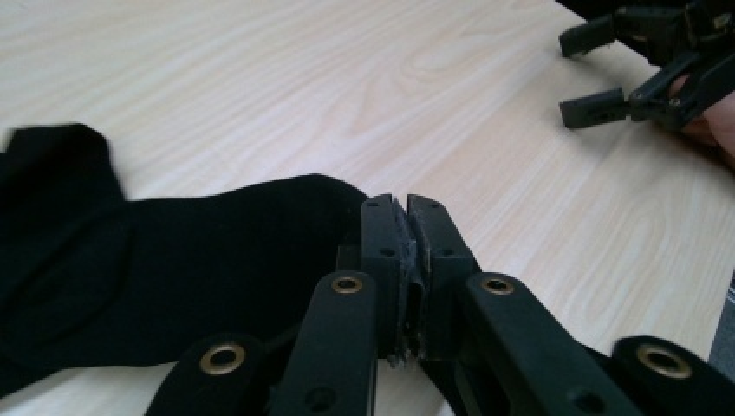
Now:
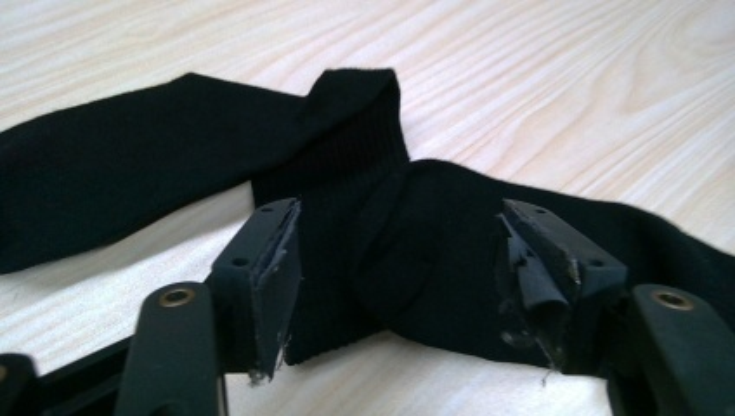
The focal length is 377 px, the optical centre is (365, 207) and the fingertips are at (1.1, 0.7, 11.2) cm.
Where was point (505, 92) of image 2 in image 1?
[240, 128]
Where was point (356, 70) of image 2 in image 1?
[44, 127]
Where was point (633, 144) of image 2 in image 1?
[353, 162]
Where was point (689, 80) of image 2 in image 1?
[412, 102]
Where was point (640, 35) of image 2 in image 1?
[374, 69]
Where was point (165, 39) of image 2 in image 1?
out of view
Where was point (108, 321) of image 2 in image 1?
out of view
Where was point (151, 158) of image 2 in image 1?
out of view
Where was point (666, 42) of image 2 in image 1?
[396, 73]
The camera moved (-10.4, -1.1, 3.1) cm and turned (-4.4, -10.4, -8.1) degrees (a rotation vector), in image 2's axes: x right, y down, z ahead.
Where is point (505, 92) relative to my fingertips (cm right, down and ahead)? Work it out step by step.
Match in image 1: (240, 128)
Lens distortion: small
Without the rotation = (240, 128) rotated by (4.4, 10.4, 8.1) degrees = (324, 89)
Parallax in x = 324 - 505 = -181 px
Pixels from centre = 324 - 365 = -41 px
Depth = (focal length · move right - pixels from centre · move ahead) / parallax = (377 · (-10.4) - (-41) · 3.1) / (-181) = (-3920.8 - (-127.1)) / (-181) = -3793.7 / (-181) = 21.0 cm
Right of the camera = (x - centre x) · depth / focal length = (505 - 365) · 21.0 / 377 = 7.8 cm
Down from the camera = (y - centre y) · depth / focal length = (92 - 207) · 21.0 / 377 = -6.4 cm
From the fingertips = (right, down, depth) - fingertips = (7.8, -6.4, 21.0) - (1.1, 0.7, 11.2) = (6.7, -7.1, 9.8) cm
Between the fingers? no
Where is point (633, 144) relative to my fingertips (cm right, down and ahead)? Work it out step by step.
Match in image 1: (353, 162)
Lens distortion: small
Without the rotation = (353, 162) rotated by (4.4, 10.4, 8.1) degrees = (431, 135)
Parallax in x = 431 - 633 = -202 px
Pixels from centre = 431 - 365 = 66 px
Depth = (focal length · move right - pixels from centre · move ahead) / parallax = (377 · (-10.4) - 66 · 3.1) / (-202) = (-3920.8 - 204.6) / (-202) = -4125.4 / (-202) = 20.4 cm
Right of the camera ≈ 14.7 cm
Down from the camera ≈ -3.4 cm
From the fingertips = (right, down, depth) - fingertips = (14.7, -3.4, 20.4) - (1.1, 0.7, 11.2) = (13.6, -4.1, 9.2) cm
Between the fingers? no
